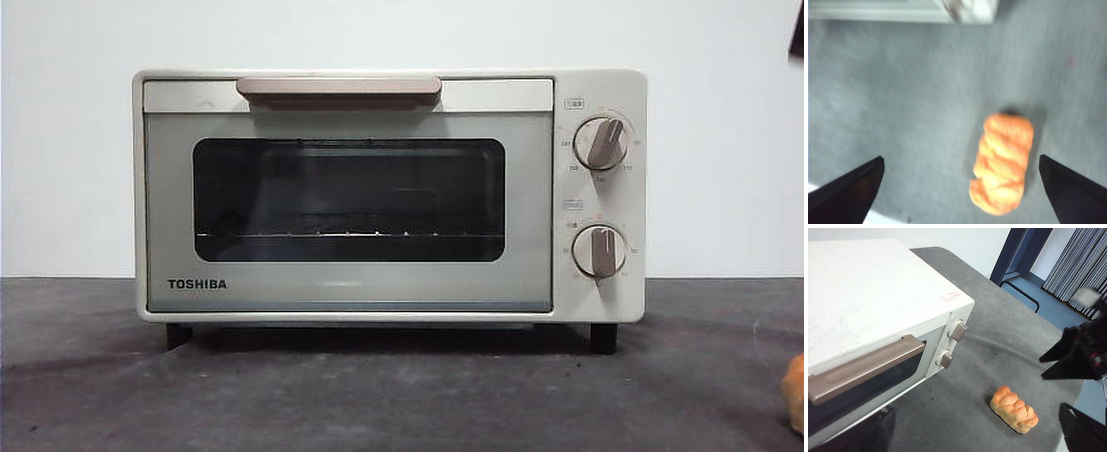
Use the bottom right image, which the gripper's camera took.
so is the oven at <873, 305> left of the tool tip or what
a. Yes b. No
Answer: a. Yes
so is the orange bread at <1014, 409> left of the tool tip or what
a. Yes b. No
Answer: b. No
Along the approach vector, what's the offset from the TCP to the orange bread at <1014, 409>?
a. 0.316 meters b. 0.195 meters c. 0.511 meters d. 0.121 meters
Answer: a. 0.316 meters
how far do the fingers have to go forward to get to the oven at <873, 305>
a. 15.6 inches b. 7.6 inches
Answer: b. 7.6 inches
